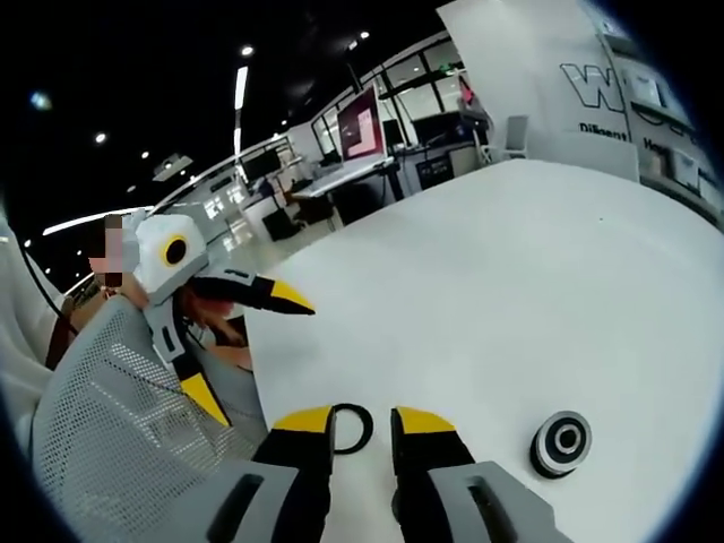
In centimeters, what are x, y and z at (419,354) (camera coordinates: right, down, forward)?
(4.9, 5.6, 20.4)

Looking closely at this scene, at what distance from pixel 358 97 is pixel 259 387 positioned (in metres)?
0.796

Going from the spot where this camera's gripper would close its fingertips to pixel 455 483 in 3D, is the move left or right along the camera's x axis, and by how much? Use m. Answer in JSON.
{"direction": "right", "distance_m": 0.022}

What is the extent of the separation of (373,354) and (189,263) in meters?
0.194

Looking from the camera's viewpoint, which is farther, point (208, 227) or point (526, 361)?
point (208, 227)

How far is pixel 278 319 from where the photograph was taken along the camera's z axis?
324 mm

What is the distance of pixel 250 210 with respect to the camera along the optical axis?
3.337 m

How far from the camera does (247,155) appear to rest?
427.0cm

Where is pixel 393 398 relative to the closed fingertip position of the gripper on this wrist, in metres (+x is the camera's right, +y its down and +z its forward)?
(0.019, 0.023, 0.051)

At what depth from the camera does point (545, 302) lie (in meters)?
0.193

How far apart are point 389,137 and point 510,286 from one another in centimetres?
281.6

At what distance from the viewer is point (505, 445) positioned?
0.114m

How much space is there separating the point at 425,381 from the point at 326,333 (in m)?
0.131

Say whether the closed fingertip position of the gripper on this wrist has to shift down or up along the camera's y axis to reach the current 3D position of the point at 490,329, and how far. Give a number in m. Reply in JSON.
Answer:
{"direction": "up", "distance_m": 0.027}

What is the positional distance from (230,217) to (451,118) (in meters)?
4.608

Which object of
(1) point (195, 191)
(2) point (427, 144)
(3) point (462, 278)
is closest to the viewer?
(3) point (462, 278)

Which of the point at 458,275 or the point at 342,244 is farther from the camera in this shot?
the point at 342,244

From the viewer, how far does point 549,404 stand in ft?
0.395

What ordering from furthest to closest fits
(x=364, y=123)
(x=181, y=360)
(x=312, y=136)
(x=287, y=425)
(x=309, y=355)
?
(x=312, y=136) → (x=364, y=123) → (x=309, y=355) → (x=181, y=360) → (x=287, y=425)

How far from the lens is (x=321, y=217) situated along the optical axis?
340.1cm

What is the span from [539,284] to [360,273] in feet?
0.804

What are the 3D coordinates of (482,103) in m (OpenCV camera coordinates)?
(1.154, -1.842, 1.576)

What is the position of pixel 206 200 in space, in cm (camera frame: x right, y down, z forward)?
(-345.1, -199.3, 413.0)

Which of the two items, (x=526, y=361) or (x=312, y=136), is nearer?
(x=526, y=361)

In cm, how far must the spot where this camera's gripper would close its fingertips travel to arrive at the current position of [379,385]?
6.9

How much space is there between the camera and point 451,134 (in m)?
2.026

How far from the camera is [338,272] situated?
380 millimetres
